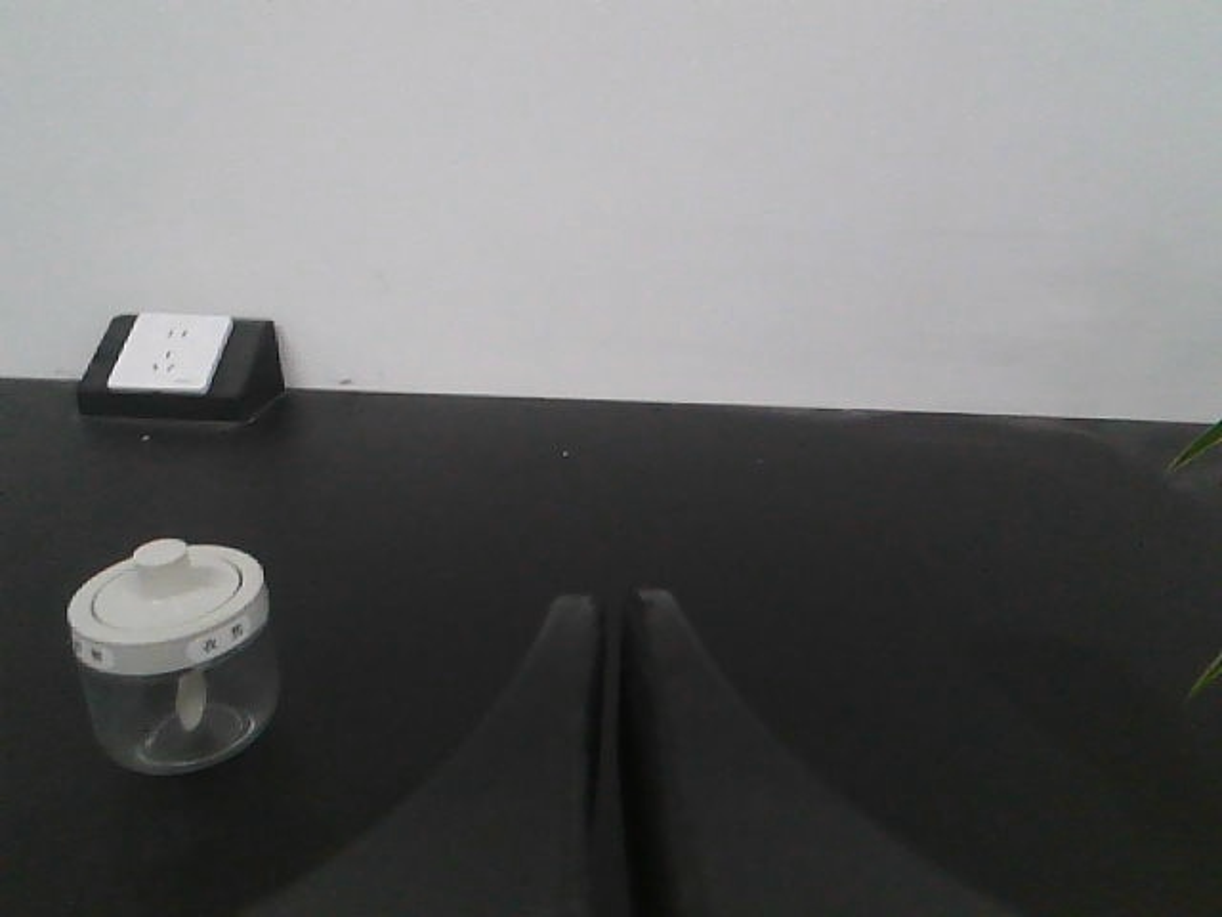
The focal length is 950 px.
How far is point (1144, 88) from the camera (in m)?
0.754
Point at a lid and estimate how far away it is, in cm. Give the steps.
Position in the image: (172, 606)
Edge pixels: (168, 539), (168, 671)
Size in the image = 671 - 539 = 132 px
Physical size ≈ 5.8 cm
Depth = focal length · physical size / size in the image = 950 · 5.8 / 132 = 41.7 cm
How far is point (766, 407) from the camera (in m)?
0.865
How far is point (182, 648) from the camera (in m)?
0.392
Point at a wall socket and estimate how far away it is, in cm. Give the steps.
Position in the image: (172, 352)
Edge pixels: (120, 352), (219, 355)
Size in the image = √((219 - 120)² + (355 - 352)²) = 99 px
Physical size ≈ 8.8 cm
Depth = focal length · physical size / size in the image = 950 · 8.8 / 99 = 84.4 cm
